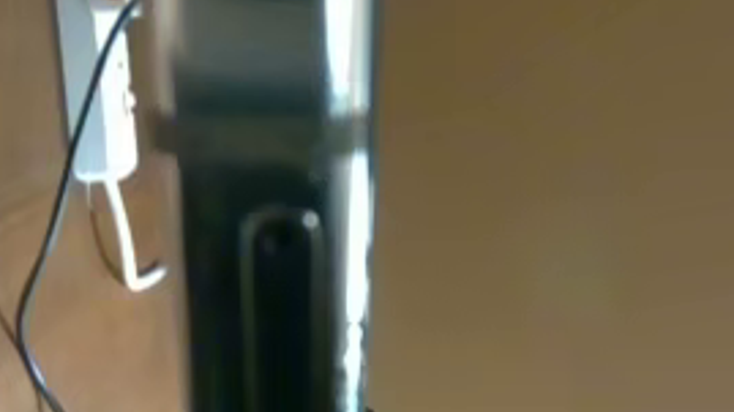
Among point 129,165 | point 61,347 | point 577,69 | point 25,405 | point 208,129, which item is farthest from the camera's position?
point 577,69

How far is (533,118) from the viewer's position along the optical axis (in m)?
0.91

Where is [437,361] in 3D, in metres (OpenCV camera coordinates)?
(0.074, 0.166, 0.978)

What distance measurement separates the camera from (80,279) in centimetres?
54.5

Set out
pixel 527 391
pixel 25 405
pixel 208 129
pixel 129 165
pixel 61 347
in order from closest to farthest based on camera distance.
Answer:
1. pixel 208 129
2. pixel 25 405
3. pixel 61 347
4. pixel 129 165
5. pixel 527 391

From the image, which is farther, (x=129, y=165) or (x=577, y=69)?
(x=577, y=69)

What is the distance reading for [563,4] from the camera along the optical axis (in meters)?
0.89

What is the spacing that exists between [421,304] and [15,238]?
571 mm

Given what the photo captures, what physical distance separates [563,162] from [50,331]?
0.57 m

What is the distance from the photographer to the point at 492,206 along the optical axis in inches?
36.75

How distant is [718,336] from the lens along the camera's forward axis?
934 millimetres

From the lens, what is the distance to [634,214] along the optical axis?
3.007ft

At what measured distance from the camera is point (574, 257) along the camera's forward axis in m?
0.93

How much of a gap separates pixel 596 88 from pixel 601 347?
27.0 centimetres

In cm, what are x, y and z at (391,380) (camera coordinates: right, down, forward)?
(2.5, 19.0, 99.3)

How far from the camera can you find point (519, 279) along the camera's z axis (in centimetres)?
94.6

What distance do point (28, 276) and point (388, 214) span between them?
523mm

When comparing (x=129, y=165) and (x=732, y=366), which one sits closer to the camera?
(x=129, y=165)

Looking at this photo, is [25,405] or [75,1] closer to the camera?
[25,405]

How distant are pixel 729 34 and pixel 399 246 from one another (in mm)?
391

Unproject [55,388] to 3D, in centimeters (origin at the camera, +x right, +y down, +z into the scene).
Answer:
(-17.8, 10.4, 50.4)

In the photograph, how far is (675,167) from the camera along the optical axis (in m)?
0.90
